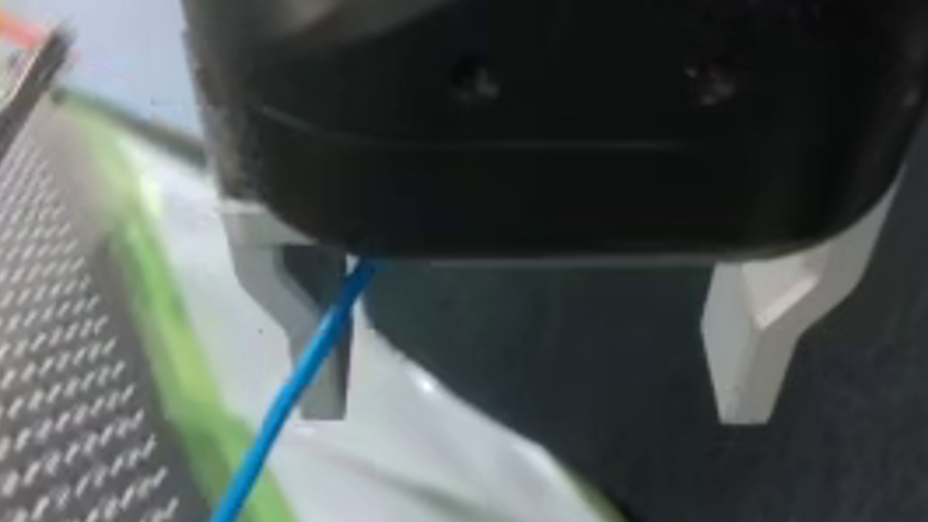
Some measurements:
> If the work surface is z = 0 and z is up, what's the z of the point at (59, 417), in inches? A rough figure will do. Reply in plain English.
Its height is 0 inches.
